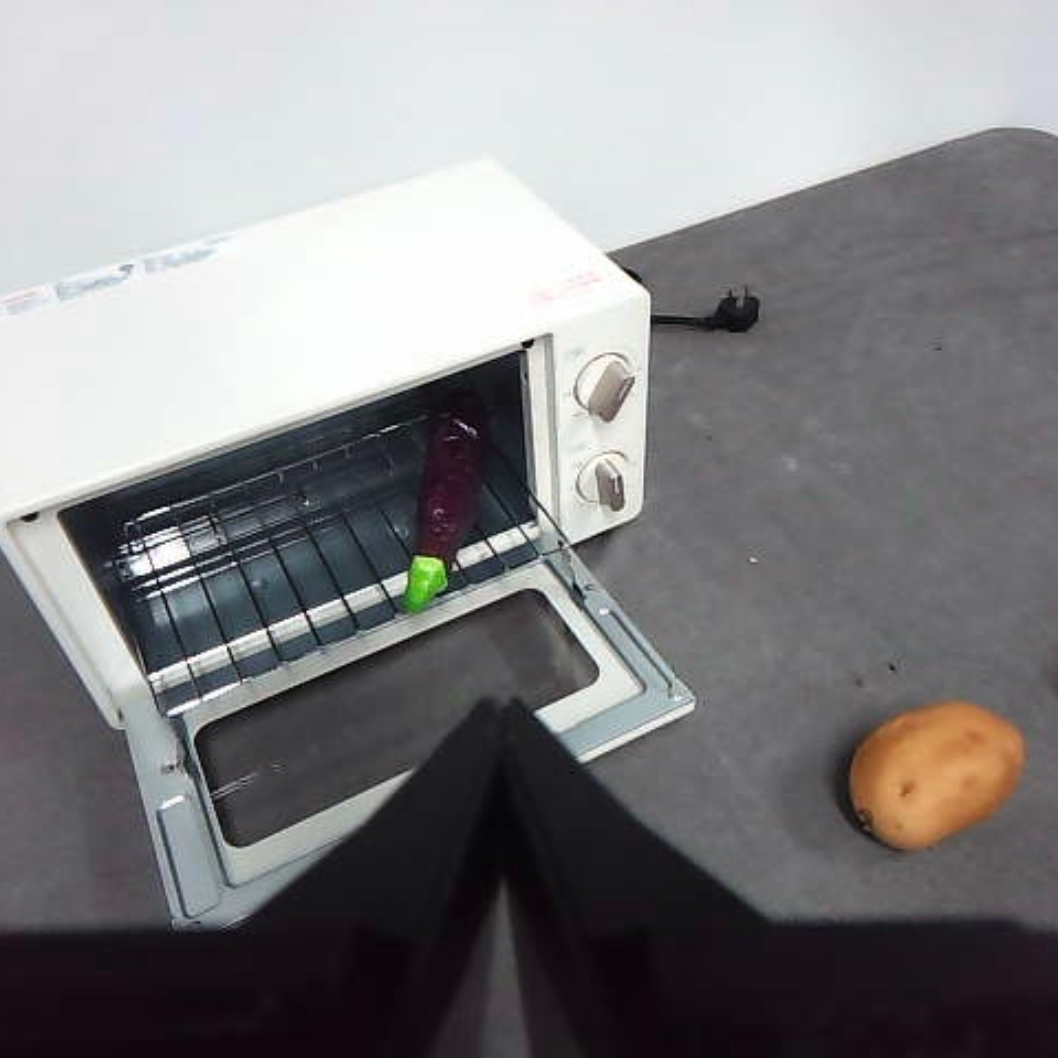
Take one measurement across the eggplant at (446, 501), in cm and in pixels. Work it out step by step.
Actual span ~ 3.5 cm
Edges: (420, 497), (476, 507)
Span in the image = sqrt((476 - 420)**2 + (507 - 497)**2) = 57 px
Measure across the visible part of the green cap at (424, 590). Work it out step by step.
Actual span ~ 3.2 cm
Edges: (420, 611), (431, 557)
Span in the image = sqrt((431 - 420)**2 + (611 - 557)**2) = 55 px
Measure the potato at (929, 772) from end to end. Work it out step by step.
Actual span ~ 9.3 cm
Edges: (855, 810), (1017, 729)
Span in the image = sqrt((1017 - 855)**2 + (810 - 729)**2) = 181 px
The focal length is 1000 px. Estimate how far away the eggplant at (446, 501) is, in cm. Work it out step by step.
Depth = focal length * actual span / span in the image = 1000 * 3.5 / 57 = 61.4 cm
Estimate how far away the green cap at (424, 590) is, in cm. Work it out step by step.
Depth = focal length * actual span / span in the image = 1000 * 3.2 / 55 = 58.2 cm
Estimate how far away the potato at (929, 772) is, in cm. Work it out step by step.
Depth = focal length * actual span / span in the image = 1000 * 9.3 / 181 = 51.4 cm
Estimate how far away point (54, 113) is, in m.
0.71
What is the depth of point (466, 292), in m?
0.56
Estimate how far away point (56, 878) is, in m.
0.55
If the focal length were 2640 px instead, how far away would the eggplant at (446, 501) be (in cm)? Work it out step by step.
Depth = focal length * actual span / span in the image = 2640 * 3.5 / 57 = 162.1 cm
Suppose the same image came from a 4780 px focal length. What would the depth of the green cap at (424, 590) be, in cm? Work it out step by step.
Depth = focal length * actual span / span in the image = 4780 * 3.2 / 55 = 278.1 cm
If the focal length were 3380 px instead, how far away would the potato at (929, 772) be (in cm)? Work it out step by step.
Depth = focal length * actual span / span in the image = 3380 * 9.3 / 181 = 173.7 cm
